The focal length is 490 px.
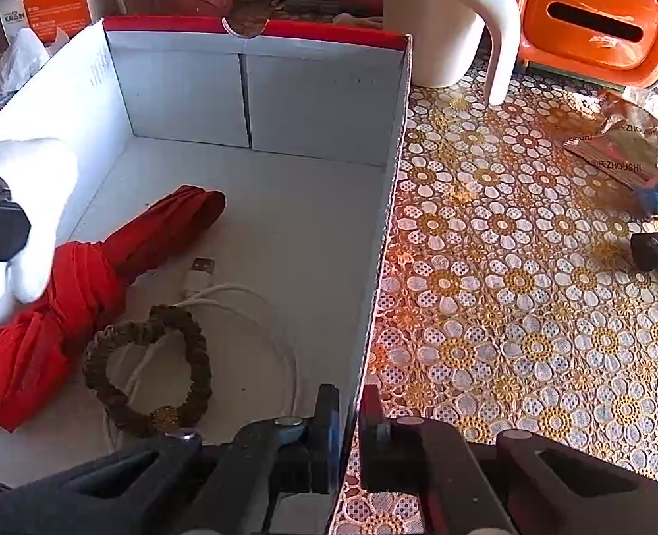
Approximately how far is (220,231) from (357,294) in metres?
0.095

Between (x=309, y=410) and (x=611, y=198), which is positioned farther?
(x=611, y=198)

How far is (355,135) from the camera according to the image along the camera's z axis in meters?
0.315

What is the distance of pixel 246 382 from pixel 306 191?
0.447 feet

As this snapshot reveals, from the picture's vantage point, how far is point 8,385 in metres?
0.196

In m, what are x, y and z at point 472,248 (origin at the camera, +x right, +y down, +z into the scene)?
(0.091, -0.013, 0.305)

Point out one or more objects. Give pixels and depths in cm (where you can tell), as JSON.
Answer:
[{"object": "open cardboard box", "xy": [391, 157]}, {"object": "folded red umbrella", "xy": [75, 295], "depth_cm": 22.7}, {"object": "worktop", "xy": [549, 302], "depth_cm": 28.1}, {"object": "beaded bracelet", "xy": [147, 361]}]

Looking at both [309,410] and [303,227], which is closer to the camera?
[309,410]

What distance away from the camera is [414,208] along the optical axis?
32.4 cm

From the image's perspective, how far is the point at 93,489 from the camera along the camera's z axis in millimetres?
62

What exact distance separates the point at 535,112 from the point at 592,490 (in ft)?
1.330

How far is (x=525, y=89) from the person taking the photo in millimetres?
422

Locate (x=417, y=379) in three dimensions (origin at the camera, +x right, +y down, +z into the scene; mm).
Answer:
(47, 59, 252)

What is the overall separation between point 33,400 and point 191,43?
0.227m

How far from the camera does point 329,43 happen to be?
0.267 m

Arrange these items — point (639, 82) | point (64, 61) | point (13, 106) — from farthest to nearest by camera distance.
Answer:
point (639, 82) > point (64, 61) > point (13, 106)

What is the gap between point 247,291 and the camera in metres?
0.277

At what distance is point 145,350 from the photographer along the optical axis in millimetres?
252
